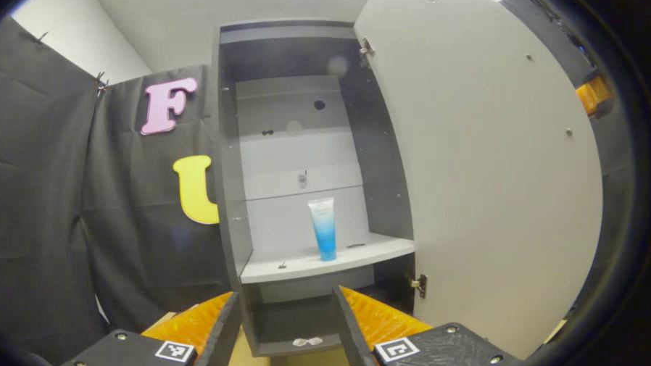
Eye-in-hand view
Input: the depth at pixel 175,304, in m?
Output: 0.73m
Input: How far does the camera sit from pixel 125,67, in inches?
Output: 51in
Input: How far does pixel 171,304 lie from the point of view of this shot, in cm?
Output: 72cm
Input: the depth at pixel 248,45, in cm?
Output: 48cm
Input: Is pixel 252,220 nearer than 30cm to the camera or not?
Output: no
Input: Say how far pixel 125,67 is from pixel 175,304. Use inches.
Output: 91in
